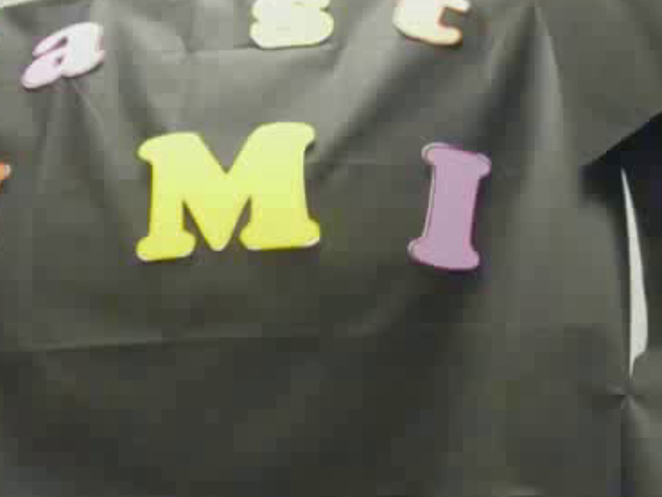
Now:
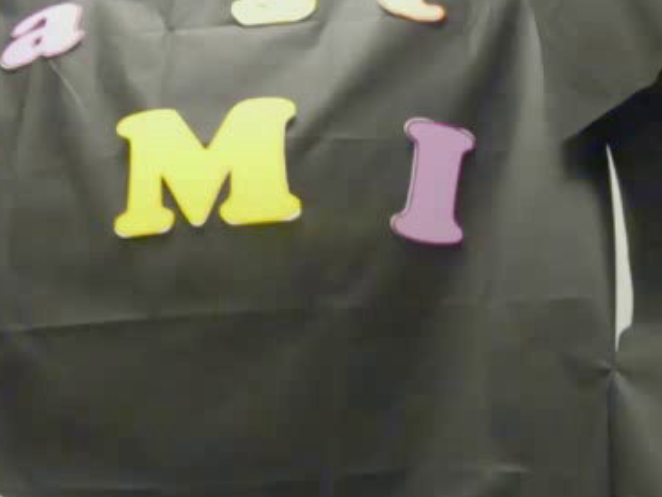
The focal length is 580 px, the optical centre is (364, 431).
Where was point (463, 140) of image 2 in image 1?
[480, 165]
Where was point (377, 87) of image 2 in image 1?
[396, 111]
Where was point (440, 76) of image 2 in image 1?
[457, 100]
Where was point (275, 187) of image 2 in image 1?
[295, 212]
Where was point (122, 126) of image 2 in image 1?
[144, 149]
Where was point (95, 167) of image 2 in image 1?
[118, 189]
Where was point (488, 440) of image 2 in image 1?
[504, 464]
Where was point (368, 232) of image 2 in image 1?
[387, 257]
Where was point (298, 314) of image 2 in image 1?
[318, 339]
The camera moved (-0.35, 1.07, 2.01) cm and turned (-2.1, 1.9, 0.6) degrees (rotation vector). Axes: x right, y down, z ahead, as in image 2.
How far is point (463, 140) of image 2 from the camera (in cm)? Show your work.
Same point in image 1: (480, 165)
Lens distortion: too large to triangulate
Estimated depth ≈ 111.6 cm
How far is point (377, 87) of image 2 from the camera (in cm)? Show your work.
Same point in image 1: (396, 111)
Lens distortion: too large to triangulate
Estimated depth ≈ 110.9 cm
